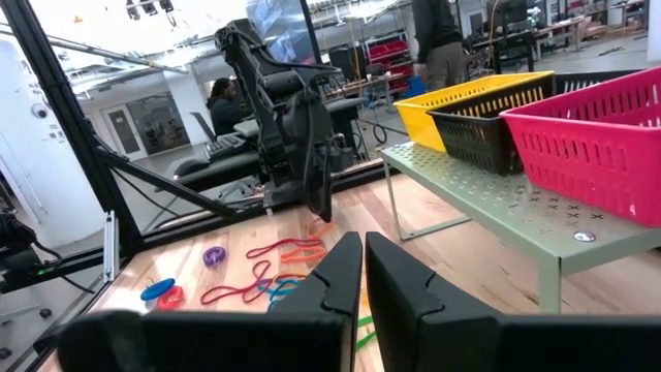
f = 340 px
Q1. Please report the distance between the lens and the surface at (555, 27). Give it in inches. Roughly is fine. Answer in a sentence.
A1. In camera coordinates, the surface at (555, 27) has a depth of 175 in.

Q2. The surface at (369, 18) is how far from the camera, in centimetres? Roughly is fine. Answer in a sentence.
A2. From where the picture was taken, the surface at (369, 18) is about 431 cm away.

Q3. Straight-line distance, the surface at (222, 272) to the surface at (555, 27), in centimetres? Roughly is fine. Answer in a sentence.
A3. The direct distance between the surface at (222, 272) and the surface at (555, 27) works out to 553 cm.

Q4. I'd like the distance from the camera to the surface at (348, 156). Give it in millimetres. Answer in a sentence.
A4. Looking through the camera, the surface at (348, 156) is about 580 mm away.

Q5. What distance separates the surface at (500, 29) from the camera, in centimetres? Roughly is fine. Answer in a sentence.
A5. The distance from the camera to the surface at (500, 29) is 441 cm.

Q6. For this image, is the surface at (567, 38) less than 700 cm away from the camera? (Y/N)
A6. Y

